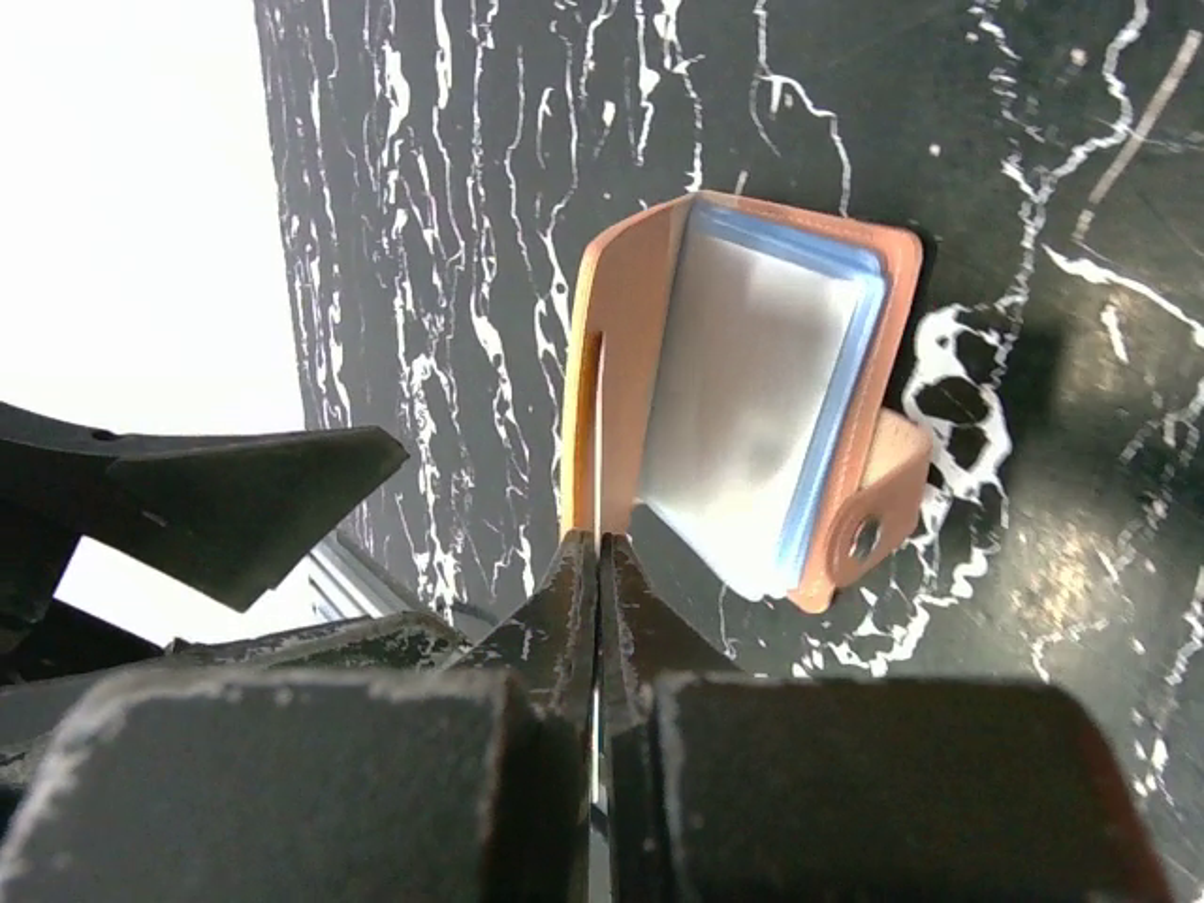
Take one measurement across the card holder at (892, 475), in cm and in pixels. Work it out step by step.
Physical size ~ 8.2 cm
Edges: (569, 366), (923, 430)
Size in pixels = sqrt((923 - 569)**2 + (430 - 366)**2) = 360 px
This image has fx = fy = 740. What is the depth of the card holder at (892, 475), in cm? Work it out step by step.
Distance from the camera = focal length * physical size / size in pixels = 740 * 8.2 / 360 = 16.9 cm
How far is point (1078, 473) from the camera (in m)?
0.149
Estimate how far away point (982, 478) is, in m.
0.166
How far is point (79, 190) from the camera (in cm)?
50.9
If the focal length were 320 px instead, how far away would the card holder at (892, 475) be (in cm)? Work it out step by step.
Distance from the camera = focal length * physical size / size in pixels = 320 * 8.2 / 360 = 7.3 cm
